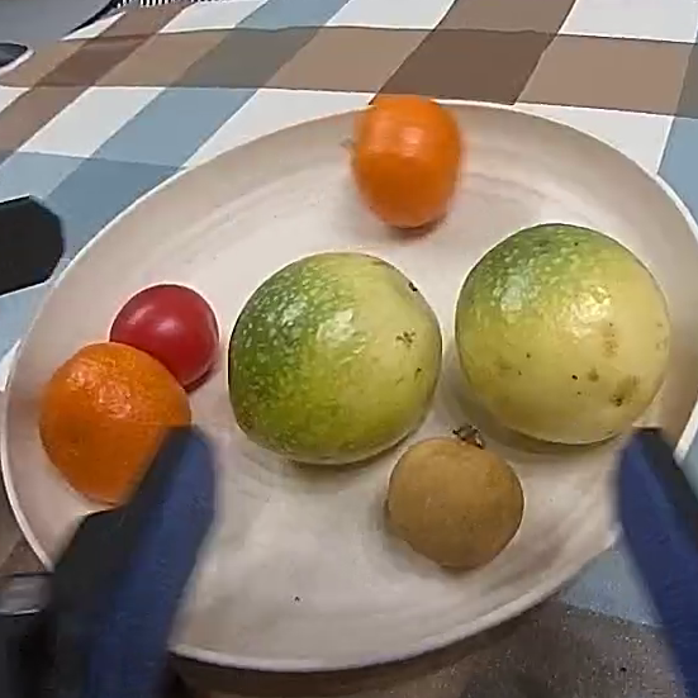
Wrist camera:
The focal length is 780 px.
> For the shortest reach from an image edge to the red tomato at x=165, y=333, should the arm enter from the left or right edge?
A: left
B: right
A
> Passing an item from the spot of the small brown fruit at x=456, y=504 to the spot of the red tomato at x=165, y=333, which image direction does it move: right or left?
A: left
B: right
A
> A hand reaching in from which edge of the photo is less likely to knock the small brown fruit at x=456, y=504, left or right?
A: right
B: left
B
